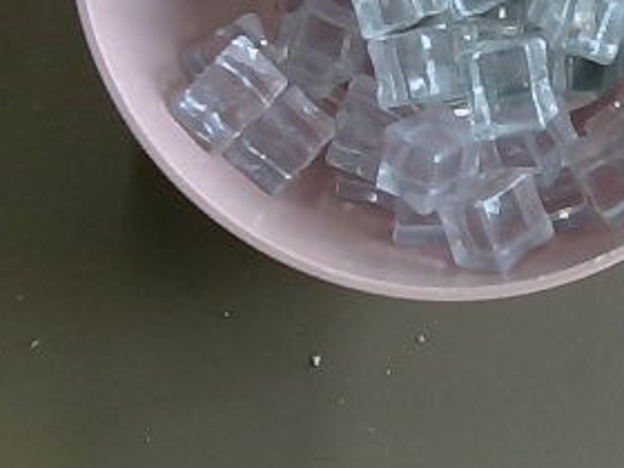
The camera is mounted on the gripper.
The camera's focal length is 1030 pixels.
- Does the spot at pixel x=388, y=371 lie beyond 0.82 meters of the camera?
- No
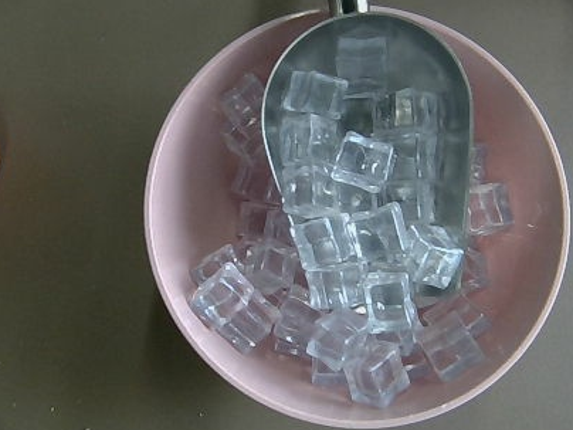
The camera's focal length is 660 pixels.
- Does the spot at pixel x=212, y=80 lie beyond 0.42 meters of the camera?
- No
